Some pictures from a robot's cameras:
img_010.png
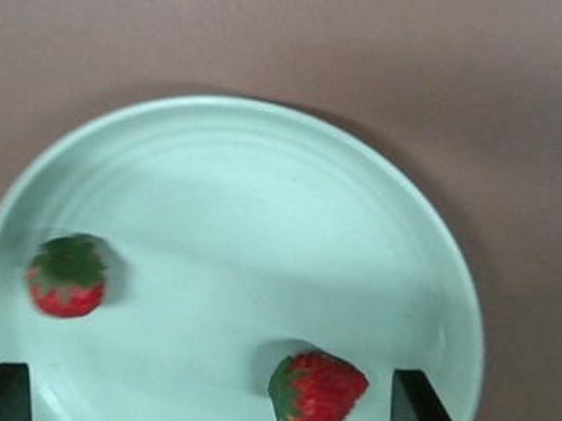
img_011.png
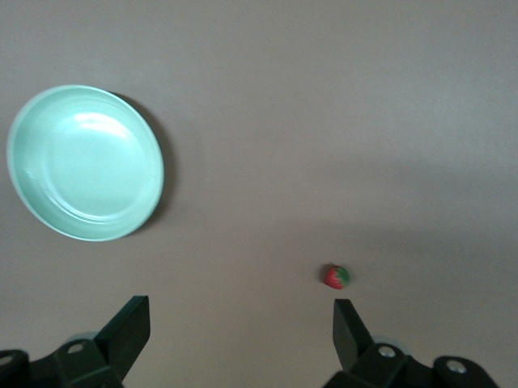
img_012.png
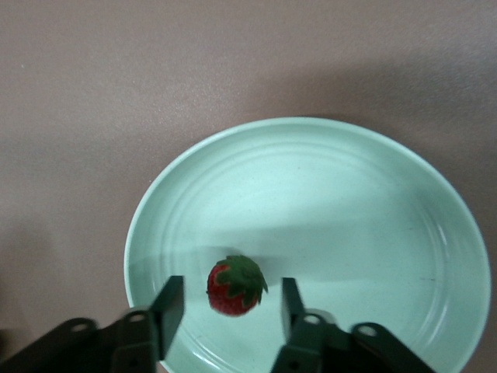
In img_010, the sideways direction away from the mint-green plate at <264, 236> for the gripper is left.
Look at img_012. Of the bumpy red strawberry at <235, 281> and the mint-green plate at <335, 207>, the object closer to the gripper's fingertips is the bumpy red strawberry.
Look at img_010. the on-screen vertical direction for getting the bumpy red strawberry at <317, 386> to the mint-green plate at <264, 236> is up
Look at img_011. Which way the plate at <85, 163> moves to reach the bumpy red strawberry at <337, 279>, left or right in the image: right.
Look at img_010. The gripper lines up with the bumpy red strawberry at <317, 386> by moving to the right.
